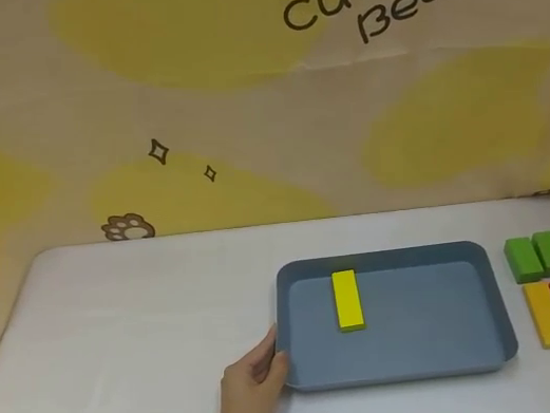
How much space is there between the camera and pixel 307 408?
54.5cm

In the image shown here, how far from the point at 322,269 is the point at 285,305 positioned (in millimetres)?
73

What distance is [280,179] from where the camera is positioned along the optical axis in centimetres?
68.6

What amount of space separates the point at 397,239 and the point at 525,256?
0.17 m

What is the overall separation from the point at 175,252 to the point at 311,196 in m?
0.23

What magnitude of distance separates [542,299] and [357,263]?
239mm

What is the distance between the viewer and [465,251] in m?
0.65

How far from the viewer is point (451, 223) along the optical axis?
0.68 m

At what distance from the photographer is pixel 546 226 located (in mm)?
626

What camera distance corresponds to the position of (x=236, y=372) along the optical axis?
53.6 centimetres

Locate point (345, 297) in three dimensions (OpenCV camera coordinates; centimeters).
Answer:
(9.1, 12.9, 62.7)

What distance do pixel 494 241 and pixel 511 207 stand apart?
0.260 feet

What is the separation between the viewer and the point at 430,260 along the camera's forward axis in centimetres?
64.8

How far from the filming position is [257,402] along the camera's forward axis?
0.51 metres

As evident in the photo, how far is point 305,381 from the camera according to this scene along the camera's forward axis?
0.56 m

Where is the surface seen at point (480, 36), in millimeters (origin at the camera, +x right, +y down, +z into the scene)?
(217, -199, 520)

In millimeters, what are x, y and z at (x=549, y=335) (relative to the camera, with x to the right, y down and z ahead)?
(322, 168, 538)

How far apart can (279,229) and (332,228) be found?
0.273 feet
